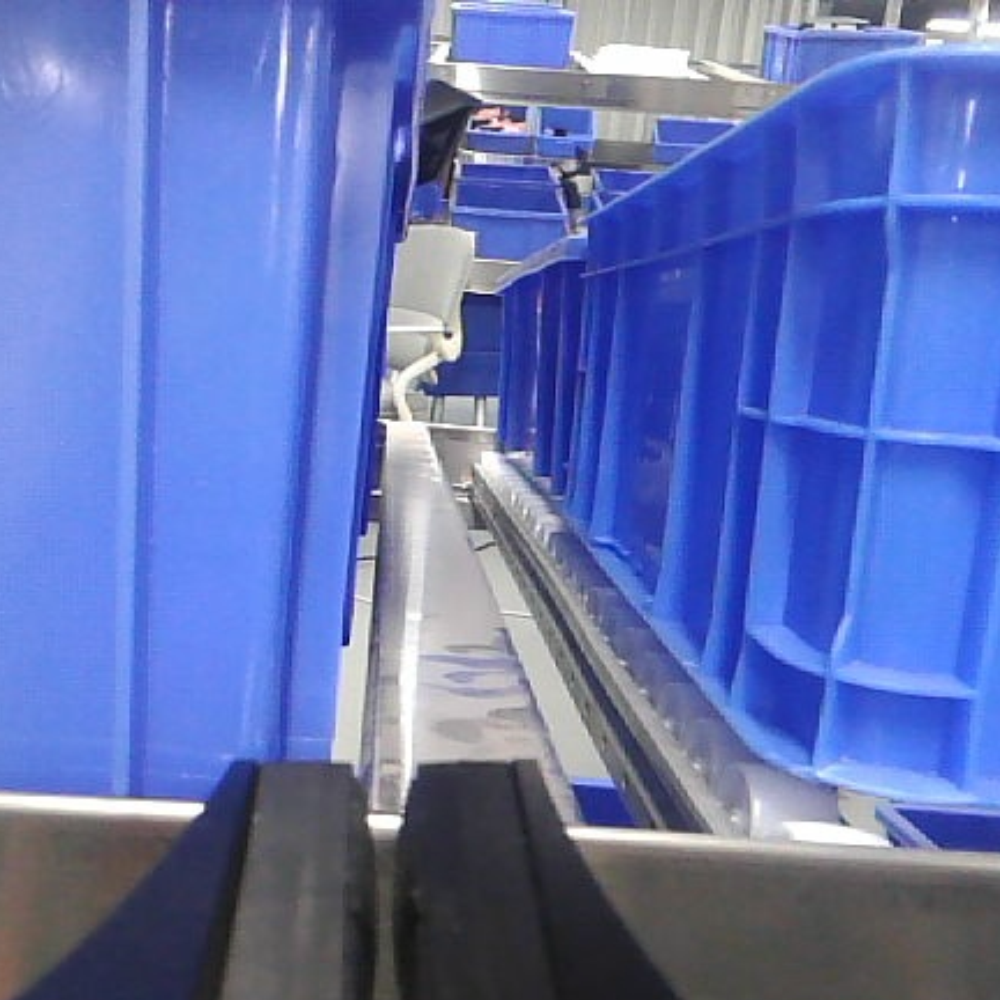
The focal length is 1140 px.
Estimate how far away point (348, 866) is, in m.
0.09
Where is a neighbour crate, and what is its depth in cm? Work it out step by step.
Pixel: (903, 394)
Endpoints: (851, 63), (851, 785)
Apparent span = 785 − 63 = 722 px
True span ≈ 16.1 cm
Depth = focal length × true span ÷ apparent span = 1140 × 16.1 ÷ 722 = 25.4 cm
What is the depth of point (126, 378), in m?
0.21
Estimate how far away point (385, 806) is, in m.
0.27
